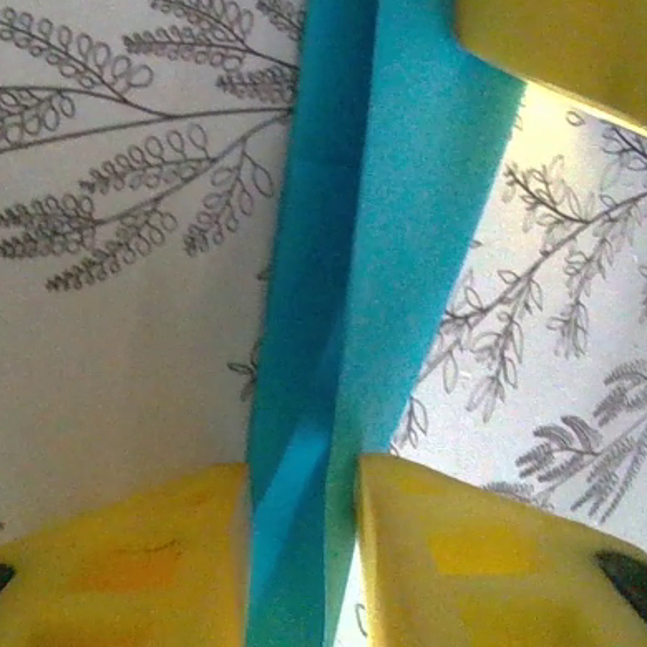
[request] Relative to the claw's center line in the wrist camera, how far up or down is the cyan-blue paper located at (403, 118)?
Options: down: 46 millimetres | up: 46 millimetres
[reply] up: 46 millimetres
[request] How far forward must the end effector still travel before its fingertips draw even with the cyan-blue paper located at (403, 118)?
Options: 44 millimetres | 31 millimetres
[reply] 31 millimetres
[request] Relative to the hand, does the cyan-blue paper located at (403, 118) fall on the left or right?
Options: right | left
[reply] right
